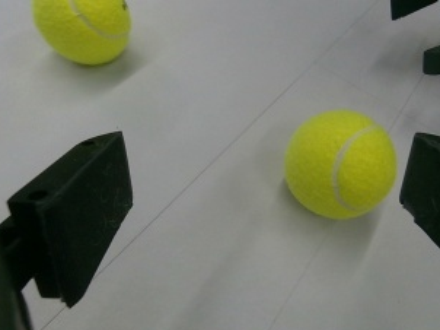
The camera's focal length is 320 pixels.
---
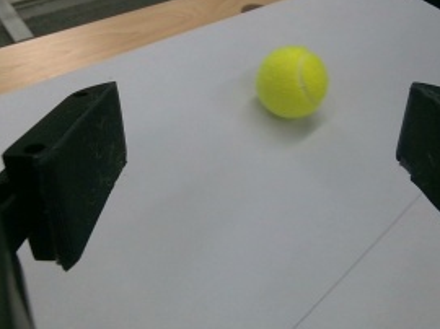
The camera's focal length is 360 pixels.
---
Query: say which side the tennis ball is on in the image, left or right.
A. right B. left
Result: A. right
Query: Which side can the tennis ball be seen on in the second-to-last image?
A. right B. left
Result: A. right
